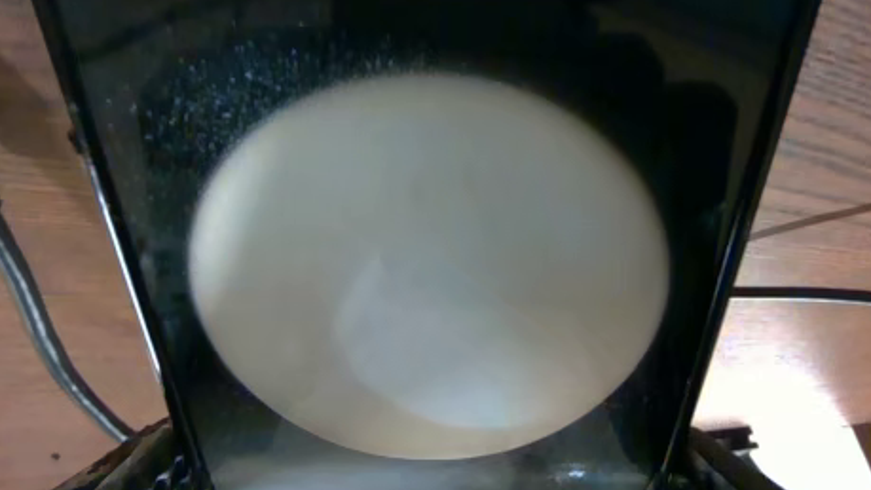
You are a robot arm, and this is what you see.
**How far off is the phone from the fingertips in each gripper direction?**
About 0.7 inches right, 2.6 inches up and 0.3 inches back.

